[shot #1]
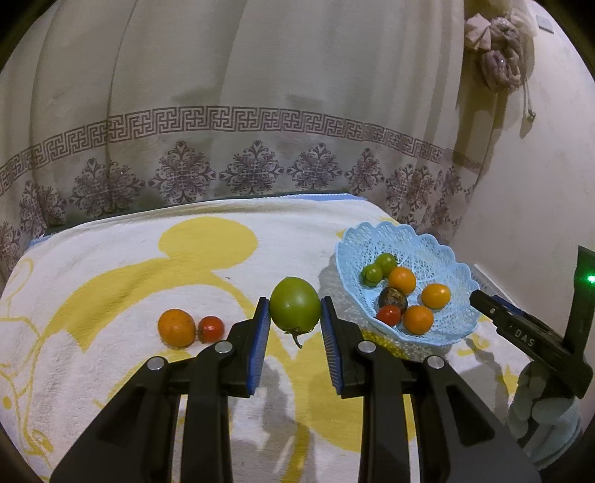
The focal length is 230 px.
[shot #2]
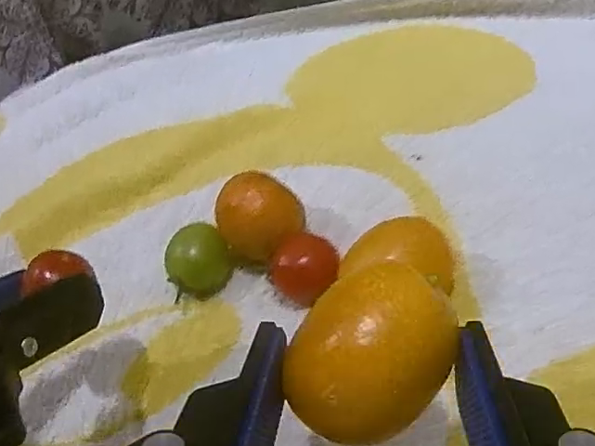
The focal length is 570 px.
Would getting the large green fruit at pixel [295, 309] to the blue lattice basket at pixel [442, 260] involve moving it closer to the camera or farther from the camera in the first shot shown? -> farther
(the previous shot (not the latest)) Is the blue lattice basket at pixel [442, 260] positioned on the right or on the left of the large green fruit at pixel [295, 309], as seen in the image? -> right
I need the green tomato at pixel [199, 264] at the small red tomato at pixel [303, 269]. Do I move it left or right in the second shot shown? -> right
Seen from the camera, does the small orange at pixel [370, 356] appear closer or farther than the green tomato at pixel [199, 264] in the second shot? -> closer
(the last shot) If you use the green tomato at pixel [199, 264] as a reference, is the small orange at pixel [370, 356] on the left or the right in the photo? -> right
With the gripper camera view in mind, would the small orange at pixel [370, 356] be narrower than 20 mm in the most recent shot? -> no
